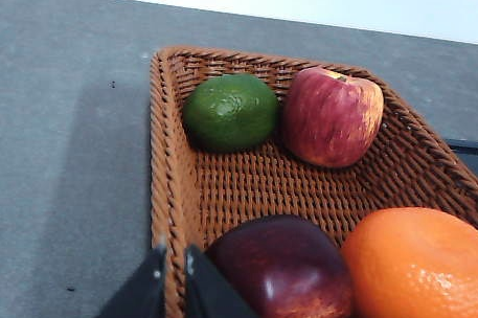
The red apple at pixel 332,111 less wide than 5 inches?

Yes.

